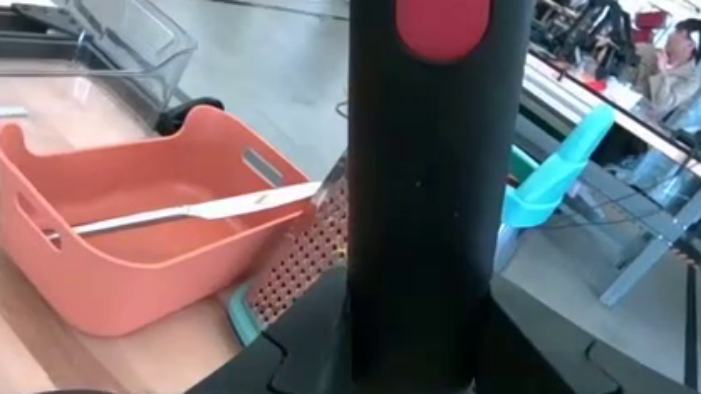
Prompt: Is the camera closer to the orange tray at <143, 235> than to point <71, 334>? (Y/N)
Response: N.

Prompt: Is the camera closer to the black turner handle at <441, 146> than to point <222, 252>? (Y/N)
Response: Y.

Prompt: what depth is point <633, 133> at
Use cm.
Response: 273.2 cm.

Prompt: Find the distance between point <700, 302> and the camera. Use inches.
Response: 133.5 in.

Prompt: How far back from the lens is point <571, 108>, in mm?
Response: 276 mm.

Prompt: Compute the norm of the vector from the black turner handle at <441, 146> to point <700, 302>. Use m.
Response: 4.037 m.

